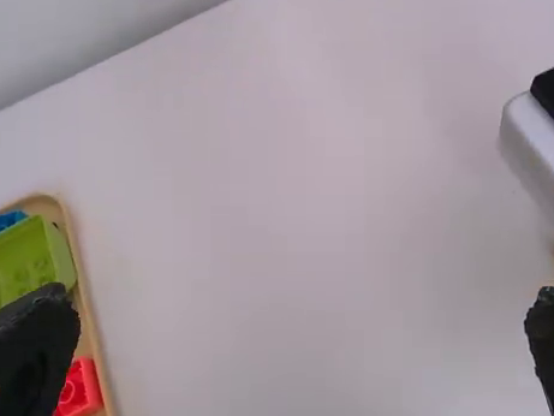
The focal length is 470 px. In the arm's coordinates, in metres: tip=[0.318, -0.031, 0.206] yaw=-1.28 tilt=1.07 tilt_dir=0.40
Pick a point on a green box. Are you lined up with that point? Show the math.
Green box: at (21, 265)
Where the gripper would land if lowered straight down: (379, 413)
Error right in the image: about -0.256 m
Error up in the image: about 0.097 m
Image right, in the arm's axes = (cos(yaw), sin(yaw)) = (cos(-1.28), sin(-1.28)) = (0.287, -0.958)
Image up, in the arm's axes = (-sin(yaw), cos(yaw)) = (0.958, 0.287)
Move = error right * image right + error up * image up = -0.256 * (0.287, -0.958) + 0.097 * (0.958, 0.287) = (0.019, 0.273) m
Goal = tip + move = (0.318, -0.031) + (0.019, 0.273) = (0.337, 0.242) m
Length of the move = sqrt(0.019^2 + 0.273^2) = 0.274 m
Lined up (within 0.02 m)? 0.274 >= 0.02, so no
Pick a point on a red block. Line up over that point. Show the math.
Red block: at (78, 393)
Where the gripper would land if lowered straight down: (379, 413)
Error right in the image: about -0.188 m
Error up in the image: about 0.011 m
Image right, in the arm's axes = (cos(yaw), sin(yaw)) = (cos(-1.28), sin(-1.28)) = (0.287, -0.958)
Image up, in the arm's axes = (-sin(yaw), cos(yaw)) = (0.958, 0.287)
Move = error right * image right + error up * image up = -0.188 * (0.287, -0.958) + 0.011 * (0.958, 0.287) = (-0.043, 0.183) m
Goal = tip + move = (0.318, -0.031) + (-0.043, 0.183) = (0.275, 0.152) m
Length of the move = sqrt((-0.043)^2 + 0.183^2) = 0.188 m
Lined up before the move (within 0.02 m)? 0.188 >= 0.02, so no
